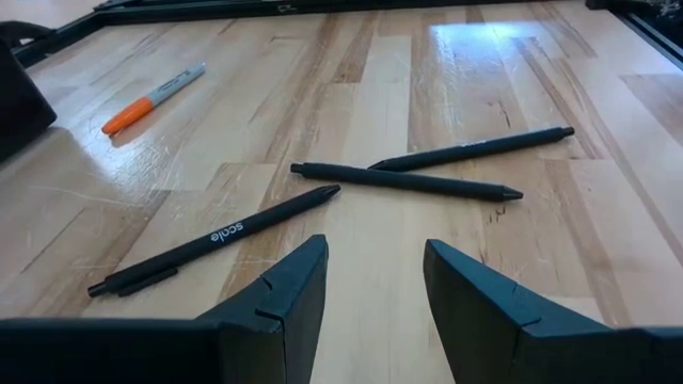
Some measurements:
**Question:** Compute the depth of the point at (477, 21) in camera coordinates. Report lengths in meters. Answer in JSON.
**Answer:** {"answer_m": 0.420}

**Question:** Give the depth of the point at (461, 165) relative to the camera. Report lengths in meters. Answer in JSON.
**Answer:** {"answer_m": 0.232}

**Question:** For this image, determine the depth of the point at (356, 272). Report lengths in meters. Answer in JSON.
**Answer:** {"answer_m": 0.180}

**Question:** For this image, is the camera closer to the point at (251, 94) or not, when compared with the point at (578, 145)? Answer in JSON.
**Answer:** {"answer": false}

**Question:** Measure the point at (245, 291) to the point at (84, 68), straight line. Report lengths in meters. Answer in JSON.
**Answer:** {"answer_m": 0.506}

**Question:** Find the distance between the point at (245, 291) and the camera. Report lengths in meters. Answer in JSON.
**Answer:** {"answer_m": 0.069}

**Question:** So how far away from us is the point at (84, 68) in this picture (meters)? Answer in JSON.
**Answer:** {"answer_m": 0.430}

